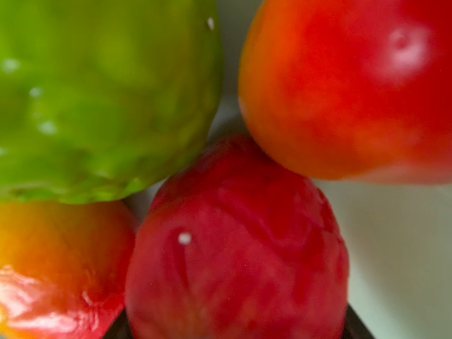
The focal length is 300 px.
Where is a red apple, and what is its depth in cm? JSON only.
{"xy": [237, 279], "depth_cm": 6.2}
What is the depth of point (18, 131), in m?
0.042
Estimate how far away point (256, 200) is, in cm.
7.0
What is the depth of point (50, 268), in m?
0.086
